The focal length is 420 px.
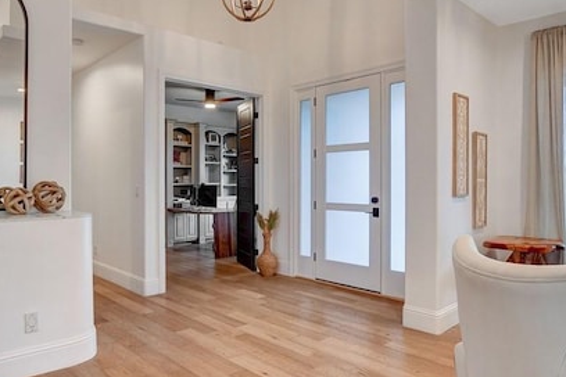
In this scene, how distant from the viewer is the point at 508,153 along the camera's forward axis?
465 centimetres

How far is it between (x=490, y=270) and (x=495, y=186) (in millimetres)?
3436

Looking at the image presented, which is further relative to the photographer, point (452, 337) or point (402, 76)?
point (402, 76)

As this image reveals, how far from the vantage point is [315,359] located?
302 cm

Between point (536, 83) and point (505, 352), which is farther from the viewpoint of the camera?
point (536, 83)

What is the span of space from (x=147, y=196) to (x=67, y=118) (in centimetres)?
146

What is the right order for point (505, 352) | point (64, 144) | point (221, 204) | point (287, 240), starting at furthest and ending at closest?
point (221, 204) > point (287, 240) > point (64, 144) > point (505, 352)

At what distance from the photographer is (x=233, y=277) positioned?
5495mm

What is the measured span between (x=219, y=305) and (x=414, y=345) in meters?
1.84

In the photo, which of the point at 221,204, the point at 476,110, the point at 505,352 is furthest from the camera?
the point at 221,204

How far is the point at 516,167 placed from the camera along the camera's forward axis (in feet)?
15.1

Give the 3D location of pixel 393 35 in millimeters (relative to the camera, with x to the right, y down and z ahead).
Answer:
(1129, -1605, 4526)

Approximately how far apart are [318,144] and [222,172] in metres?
4.12

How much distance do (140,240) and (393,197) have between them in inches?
107

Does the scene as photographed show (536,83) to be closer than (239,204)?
Yes

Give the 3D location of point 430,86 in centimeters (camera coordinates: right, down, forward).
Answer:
(120, -85, 364)

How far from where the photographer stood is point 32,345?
8.48 ft

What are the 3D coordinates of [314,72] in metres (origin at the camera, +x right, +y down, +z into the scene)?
(0.36, -1.43, 5.25)

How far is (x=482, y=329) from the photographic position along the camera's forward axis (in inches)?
67.1

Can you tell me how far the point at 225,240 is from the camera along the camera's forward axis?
22.9 feet

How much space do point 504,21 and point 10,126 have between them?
15.3ft

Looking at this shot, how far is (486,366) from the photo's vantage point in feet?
5.67

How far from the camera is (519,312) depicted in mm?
1517
